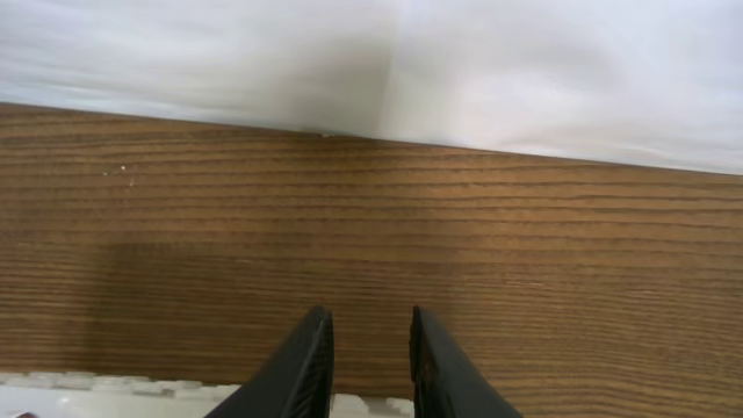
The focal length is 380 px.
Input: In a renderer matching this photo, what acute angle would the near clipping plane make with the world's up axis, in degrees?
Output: 65°.
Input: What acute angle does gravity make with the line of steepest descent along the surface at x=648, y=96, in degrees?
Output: 4°.
